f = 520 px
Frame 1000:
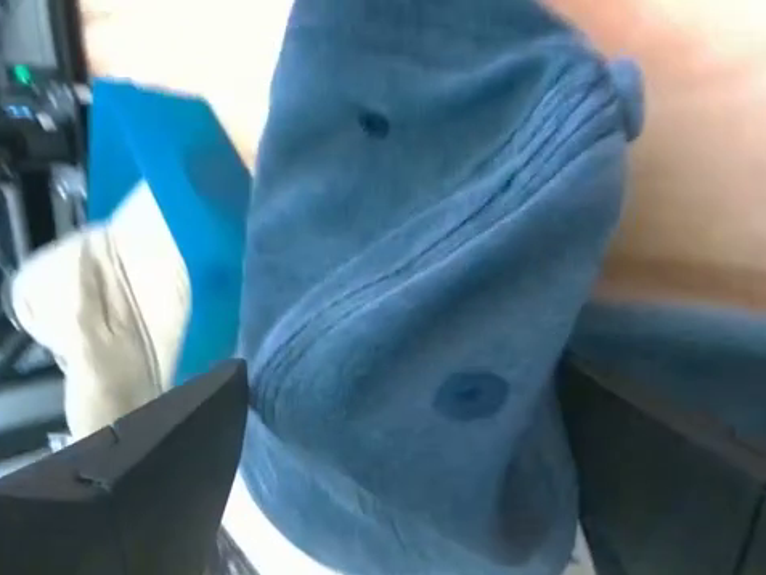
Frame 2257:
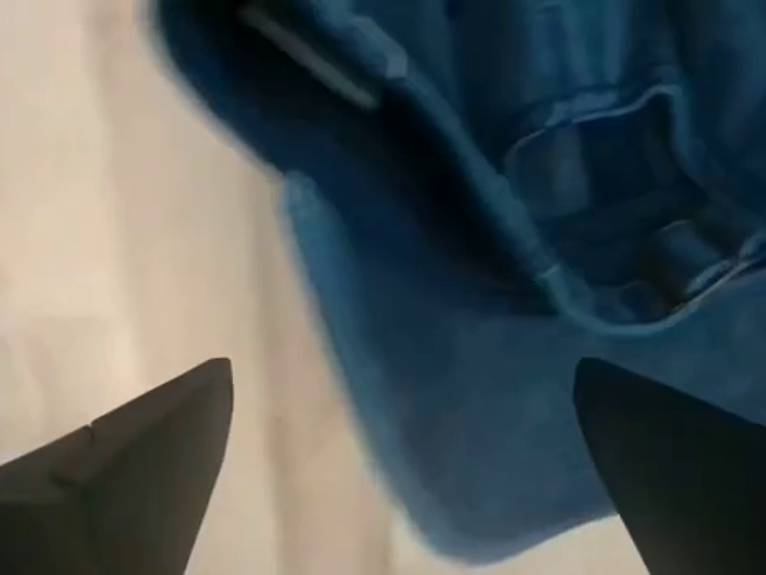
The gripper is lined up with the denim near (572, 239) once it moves 2 in to the right and 1 in up.
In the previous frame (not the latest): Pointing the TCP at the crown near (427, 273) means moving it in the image up.
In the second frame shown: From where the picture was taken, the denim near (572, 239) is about 5 in away.
